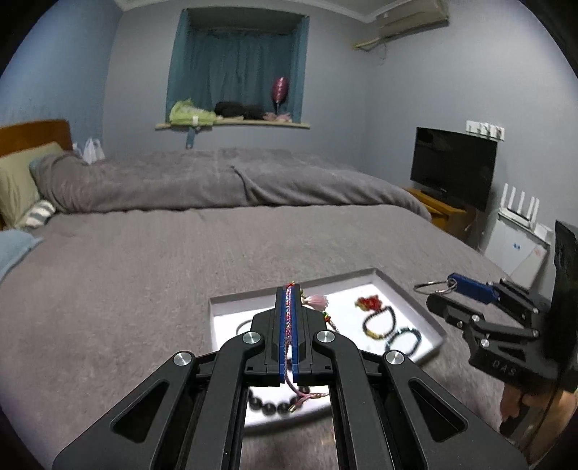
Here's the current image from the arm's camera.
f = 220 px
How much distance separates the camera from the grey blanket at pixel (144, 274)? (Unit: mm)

375 millimetres

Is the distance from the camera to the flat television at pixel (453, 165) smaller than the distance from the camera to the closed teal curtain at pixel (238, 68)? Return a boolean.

true

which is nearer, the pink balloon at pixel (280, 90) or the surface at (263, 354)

the surface at (263, 354)

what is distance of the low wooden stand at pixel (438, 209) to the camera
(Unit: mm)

1138 millimetres

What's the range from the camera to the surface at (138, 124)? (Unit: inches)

64.8 inches

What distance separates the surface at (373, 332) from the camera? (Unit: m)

0.286 metres

